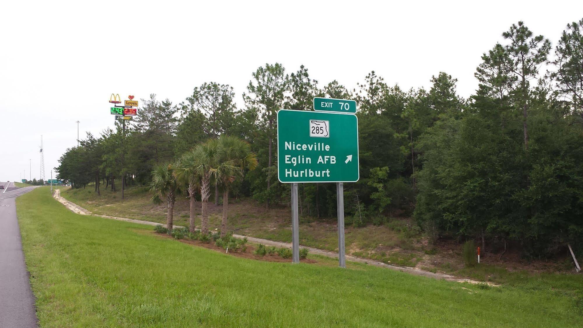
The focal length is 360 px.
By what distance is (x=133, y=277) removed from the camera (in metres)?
7.72

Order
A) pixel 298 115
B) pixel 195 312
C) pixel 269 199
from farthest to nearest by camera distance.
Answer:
pixel 269 199 → pixel 298 115 → pixel 195 312

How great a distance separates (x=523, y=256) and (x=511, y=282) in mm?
3945

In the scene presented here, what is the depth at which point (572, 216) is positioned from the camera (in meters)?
17.8

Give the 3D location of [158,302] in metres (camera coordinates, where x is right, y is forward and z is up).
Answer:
(-2.20, 5.91, -2.28)

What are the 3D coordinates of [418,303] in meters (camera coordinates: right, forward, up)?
(3.06, 8.66, -3.36)

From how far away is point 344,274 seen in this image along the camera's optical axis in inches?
449

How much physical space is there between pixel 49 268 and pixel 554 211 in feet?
66.8

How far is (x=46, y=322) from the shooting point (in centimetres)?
520

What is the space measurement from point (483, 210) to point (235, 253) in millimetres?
14050

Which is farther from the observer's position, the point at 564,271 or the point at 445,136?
the point at 445,136

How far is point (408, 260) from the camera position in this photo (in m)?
21.9

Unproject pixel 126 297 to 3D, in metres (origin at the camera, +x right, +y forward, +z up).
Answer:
(-2.84, 6.16, -2.29)

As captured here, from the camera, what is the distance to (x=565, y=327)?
9.29 m

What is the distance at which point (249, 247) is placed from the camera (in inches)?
787

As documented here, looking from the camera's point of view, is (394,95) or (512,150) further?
(394,95)

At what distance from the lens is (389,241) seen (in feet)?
82.6

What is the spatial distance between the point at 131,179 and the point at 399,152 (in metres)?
54.8

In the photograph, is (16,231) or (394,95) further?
(394,95)

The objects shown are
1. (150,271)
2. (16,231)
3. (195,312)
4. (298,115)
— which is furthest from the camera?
(16,231)

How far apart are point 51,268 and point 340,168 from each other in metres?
9.48

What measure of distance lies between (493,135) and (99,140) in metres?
73.6

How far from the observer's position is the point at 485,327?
24.4ft
